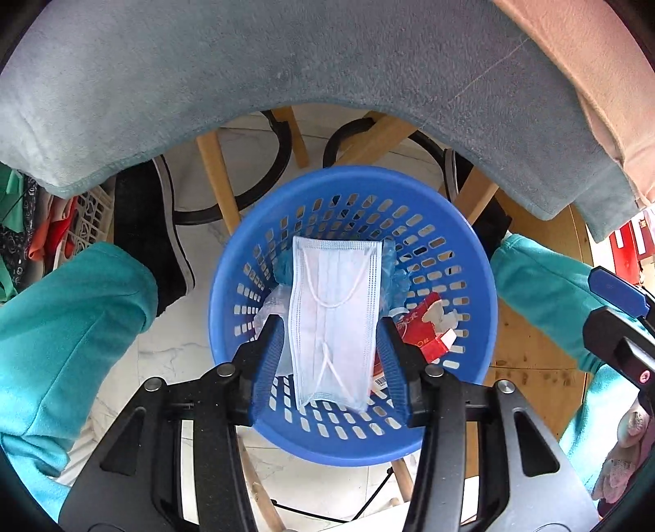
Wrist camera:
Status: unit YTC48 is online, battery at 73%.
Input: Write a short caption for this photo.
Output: A gripper poised over a basket of litter
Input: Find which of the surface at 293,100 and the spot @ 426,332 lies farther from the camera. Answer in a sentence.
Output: I'd go with the spot @ 426,332.
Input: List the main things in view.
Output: Basket, face mask, crumpled plastic, red and white box, gripper, stool legs, teal trousers, black shoes, grey cloth
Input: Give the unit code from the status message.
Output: YTC48
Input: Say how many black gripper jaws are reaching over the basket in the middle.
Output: Two
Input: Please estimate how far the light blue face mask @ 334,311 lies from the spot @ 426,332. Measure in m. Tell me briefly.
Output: 0.096 metres or so.
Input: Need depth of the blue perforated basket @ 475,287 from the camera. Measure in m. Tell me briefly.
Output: Around 0.221 metres.
